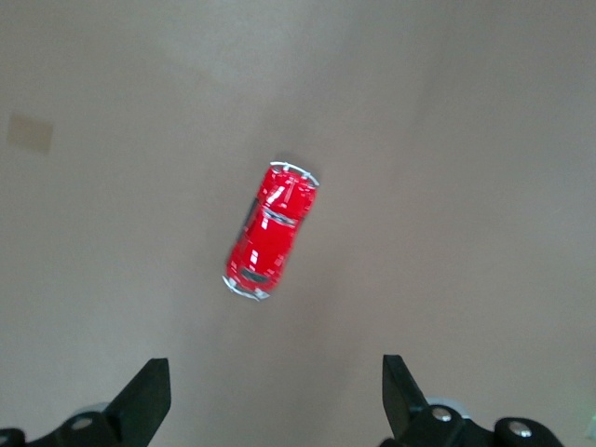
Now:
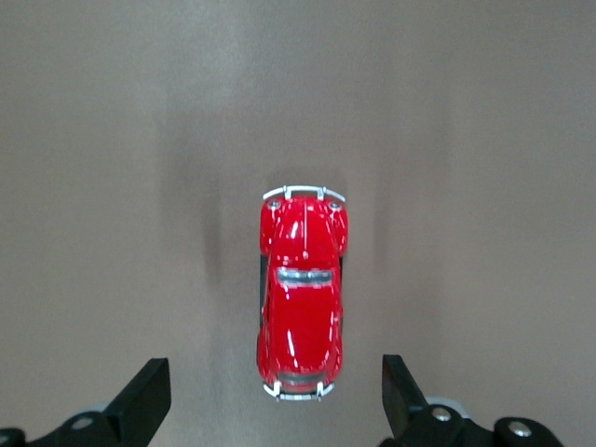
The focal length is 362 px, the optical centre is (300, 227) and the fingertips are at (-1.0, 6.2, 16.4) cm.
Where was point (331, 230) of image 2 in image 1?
[303, 199]
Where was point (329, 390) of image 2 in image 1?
[265, 297]
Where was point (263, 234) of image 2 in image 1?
[262, 185]
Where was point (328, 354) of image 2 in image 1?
[273, 271]
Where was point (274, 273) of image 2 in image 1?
[263, 208]
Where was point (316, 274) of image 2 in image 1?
[285, 218]
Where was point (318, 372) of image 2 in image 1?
[263, 277]
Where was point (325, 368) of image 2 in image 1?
[268, 278]
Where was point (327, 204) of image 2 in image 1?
[307, 183]
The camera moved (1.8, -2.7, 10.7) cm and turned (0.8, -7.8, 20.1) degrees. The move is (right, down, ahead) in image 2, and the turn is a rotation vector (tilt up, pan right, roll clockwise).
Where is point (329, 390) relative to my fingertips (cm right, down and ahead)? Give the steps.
In image 1: (265, 297)
Lens distortion: small
With the camera's turn undone = (265, 297) rotated by (-0.8, 7.8, -20.1) degrees = (341, 301)
Shift in y = 301 - 390 = -89 px
Pixels from centre = 301 - 227 = 74 px
Depth = (focal length * move down - pixels from centre * move ahead) / shift = (362 * (-2.7) - 74 * 10.7) / (-89) = (-977.4 - 791.8) / (-89) = -1769.2 / (-89) = 19.9 cm
Right of the camera = (x - centre x) * depth / focal length = (329 - 300) * 19.9 / 362 = 1.6 cm
Down from the camera = (y - centre y) * depth / focal length = (390 - 227) * 19.9 / 362 = 9.0 cm
Offset = (right, down, depth) - fingertips = (1.6, 9.0, 19.9) - (-1.0, 6.2, 16.4) = (2.6, 2.8, 3.5) cm
Between the fingers? no
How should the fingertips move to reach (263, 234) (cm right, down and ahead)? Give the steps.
In image 1: (262, 185)
Lens distortion: small
With the camera's turn undone = (262, 185) rotated by (-0.8, 7.8, -20.1) degrees = (299, 197)
Shift in y = 197 - 234 = -37 px
Pixels from centre = 197 - 227 = -30 px
Depth = (focal length * move down - pixels from centre * move ahead) / shift = (362 * (-2.7) - (-30) * 10.7) / (-37) = (-977.4 - (-321)) / (-37) = -656.4 / (-37) = 17.7 cm
Right of the camera = (x - centre x) * depth / focal length = (263 - 300) * 17.7 / 362 = -1.8 cm
Down from the camera = (y - centre y) * depth / focal length = (234 - 227) * 17.7 / 362 = 0.3 cm
Offset = (right, down, depth) - fingertips = (-1.8, 0.3, 17.7) - (-1.0, 6.2, 16.4) = (-0.8, -5.9, 1.3) cm
Between the fingers? no
